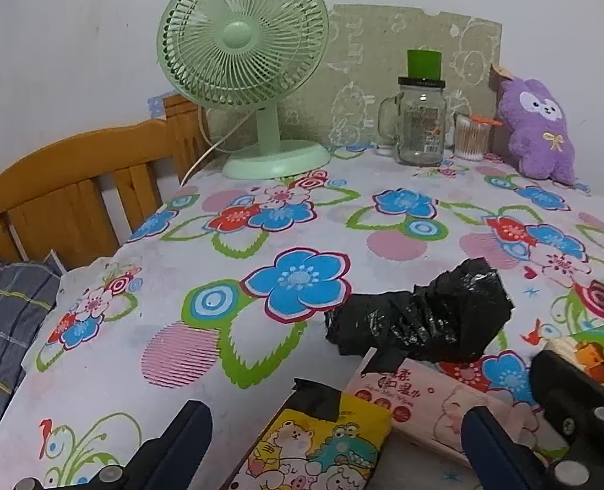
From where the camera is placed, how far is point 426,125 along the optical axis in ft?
1.522

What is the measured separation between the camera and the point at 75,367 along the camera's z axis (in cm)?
20.0

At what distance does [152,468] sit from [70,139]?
31.74 inches

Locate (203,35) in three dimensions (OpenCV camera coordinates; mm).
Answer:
(-124, -265, 350)

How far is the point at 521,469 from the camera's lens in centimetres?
5.1

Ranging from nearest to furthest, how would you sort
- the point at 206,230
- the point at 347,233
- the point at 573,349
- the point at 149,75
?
the point at 573,349
the point at 347,233
the point at 206,230
the point at 149,75

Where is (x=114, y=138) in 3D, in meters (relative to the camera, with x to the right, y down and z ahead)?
(-0.394, -0.242, 0.619)

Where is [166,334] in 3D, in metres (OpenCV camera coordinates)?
(-0.097, 0.059, 0.221)

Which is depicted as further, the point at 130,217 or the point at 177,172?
the point at 130,217

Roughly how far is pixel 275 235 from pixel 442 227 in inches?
6.51

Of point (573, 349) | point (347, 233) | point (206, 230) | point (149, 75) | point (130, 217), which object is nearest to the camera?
point (573, 349)

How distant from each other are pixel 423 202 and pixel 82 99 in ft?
2.414

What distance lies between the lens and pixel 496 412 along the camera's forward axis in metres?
0.131

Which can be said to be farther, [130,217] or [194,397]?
[130,217]

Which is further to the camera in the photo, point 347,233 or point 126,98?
point 126,98

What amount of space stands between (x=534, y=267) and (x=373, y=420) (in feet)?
0.729

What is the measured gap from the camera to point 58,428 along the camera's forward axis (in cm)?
15.3

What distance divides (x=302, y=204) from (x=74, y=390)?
0.298 meters

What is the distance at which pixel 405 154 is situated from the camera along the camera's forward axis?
499 millimetres

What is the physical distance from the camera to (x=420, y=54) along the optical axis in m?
0.428

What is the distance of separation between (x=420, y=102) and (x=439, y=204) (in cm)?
19.1

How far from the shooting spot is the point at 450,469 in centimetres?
11.9

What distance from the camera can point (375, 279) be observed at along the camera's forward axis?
0.251 metres
